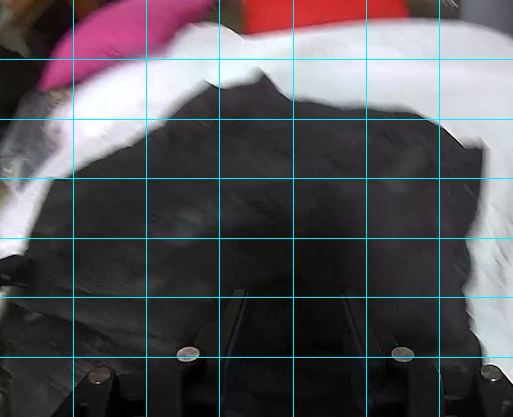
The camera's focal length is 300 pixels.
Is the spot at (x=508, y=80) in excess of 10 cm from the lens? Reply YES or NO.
YES
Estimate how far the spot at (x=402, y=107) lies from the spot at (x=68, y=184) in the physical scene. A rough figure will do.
41 cm
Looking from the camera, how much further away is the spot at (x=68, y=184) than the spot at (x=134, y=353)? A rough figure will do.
15 cm
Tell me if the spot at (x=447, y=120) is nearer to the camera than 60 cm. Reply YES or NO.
YES
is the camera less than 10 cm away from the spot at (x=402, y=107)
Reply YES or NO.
NO
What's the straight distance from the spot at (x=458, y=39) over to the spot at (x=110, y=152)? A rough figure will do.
60 cm
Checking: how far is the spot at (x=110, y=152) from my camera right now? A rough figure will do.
41 cm
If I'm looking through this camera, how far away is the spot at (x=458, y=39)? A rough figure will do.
38 cm
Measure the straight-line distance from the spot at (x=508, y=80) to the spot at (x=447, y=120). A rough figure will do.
16 cm
